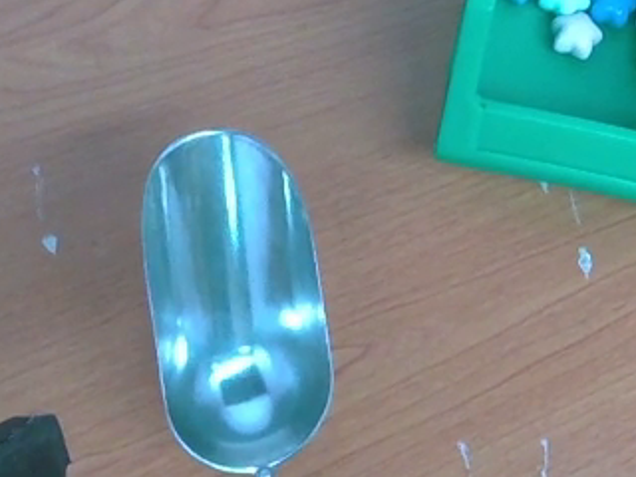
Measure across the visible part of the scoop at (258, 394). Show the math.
Physical size ≈ 5.6 cm
Edges: (166, 408), (331, 384)
Size in pixels = √((331 - 166)² + (408 - 384)²) = 167 px
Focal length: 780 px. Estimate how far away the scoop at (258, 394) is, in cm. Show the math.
Distance = focal length · physical size / size in pixels = 780 · 5.6 / 167 = 26.2 cm
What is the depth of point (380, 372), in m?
0.30
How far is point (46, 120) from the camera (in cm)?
33.0
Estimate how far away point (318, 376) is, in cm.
27.6
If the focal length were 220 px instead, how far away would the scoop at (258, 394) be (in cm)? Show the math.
Distance = focal length · physical size / size in pixels = 220 · 5.6 / 167 = 7.4 cm
